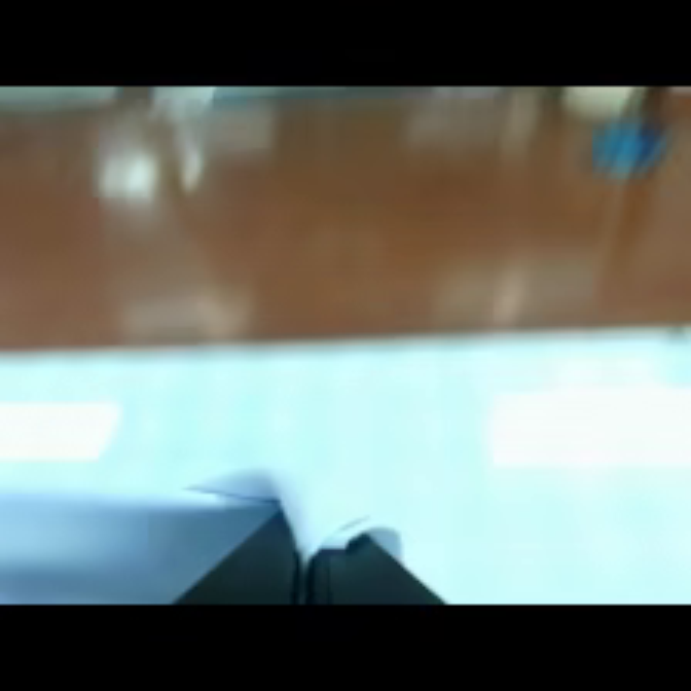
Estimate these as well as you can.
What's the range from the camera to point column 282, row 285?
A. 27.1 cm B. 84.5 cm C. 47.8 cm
B
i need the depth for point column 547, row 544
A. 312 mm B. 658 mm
B
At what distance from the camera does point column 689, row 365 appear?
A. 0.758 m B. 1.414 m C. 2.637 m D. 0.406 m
A
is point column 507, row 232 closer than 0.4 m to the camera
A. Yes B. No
B
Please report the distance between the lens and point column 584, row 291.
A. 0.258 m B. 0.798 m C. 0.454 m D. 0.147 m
B
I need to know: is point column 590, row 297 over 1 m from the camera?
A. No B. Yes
A
